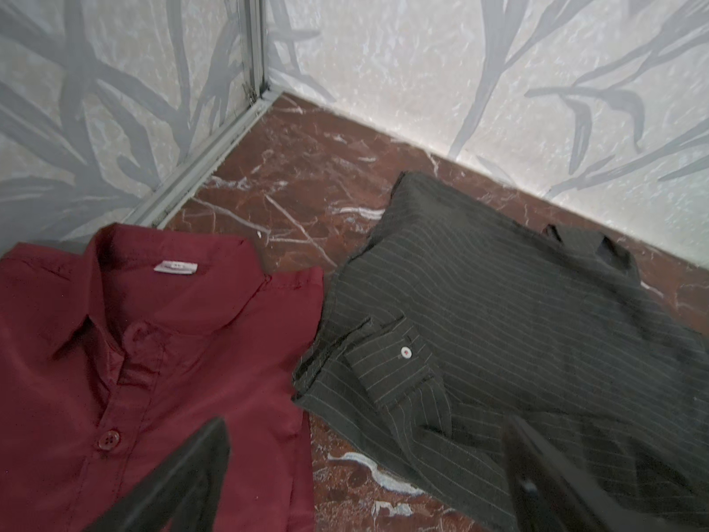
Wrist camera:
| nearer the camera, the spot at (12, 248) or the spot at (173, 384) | the spot at (173, 384) |
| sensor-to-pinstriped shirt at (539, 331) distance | 385mm |
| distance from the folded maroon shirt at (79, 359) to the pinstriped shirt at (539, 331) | 481mm |
